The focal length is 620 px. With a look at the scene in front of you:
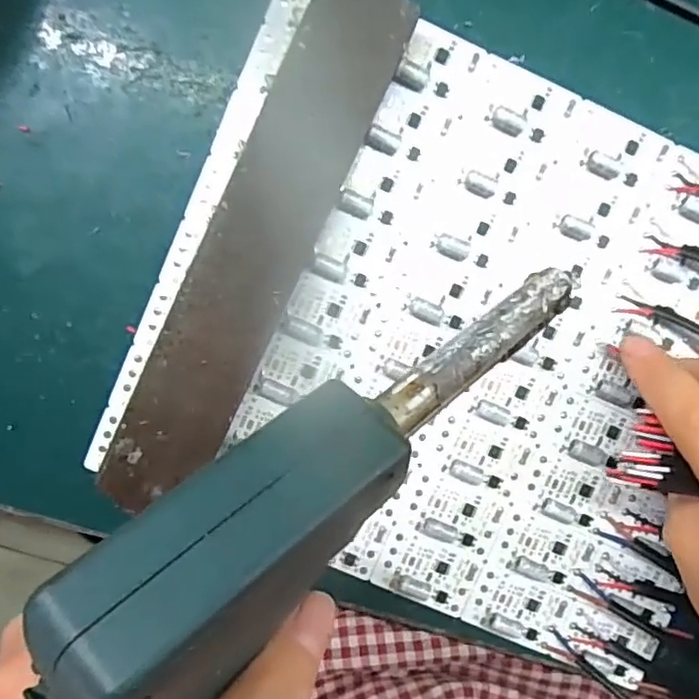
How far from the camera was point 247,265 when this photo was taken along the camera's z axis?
218 millimetres

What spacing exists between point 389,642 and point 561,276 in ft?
0.762

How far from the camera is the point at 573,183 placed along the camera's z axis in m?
0.238

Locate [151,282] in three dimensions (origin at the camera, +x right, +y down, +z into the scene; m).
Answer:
(-0.074, -0.025, 0.237)

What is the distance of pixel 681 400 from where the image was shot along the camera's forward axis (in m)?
0.196

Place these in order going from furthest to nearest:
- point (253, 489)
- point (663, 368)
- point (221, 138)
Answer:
1. point (221, 138)
2. point (663, 368)
3. point (253, 489)

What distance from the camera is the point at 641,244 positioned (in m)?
0.239

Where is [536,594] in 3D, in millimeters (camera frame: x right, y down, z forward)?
(75, 99, 241)

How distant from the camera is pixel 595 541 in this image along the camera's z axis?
0.241m

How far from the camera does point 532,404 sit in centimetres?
24.0

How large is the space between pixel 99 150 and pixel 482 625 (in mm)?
234

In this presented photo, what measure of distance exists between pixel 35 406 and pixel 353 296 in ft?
0.420

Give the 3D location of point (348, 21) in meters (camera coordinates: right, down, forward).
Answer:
(0.000, -0.110, 0.218)

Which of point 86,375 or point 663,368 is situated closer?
point 663,368

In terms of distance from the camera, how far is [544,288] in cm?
18.3

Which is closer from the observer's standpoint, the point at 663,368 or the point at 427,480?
the point at 663,368

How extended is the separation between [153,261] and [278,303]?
53mm

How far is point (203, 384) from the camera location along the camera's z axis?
8.68 inches

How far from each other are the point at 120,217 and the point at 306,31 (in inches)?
3.68

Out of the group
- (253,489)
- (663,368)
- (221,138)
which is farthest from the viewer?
(221,138)

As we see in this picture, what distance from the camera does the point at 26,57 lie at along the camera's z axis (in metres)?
0.237

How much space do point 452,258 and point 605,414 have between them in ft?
0.282
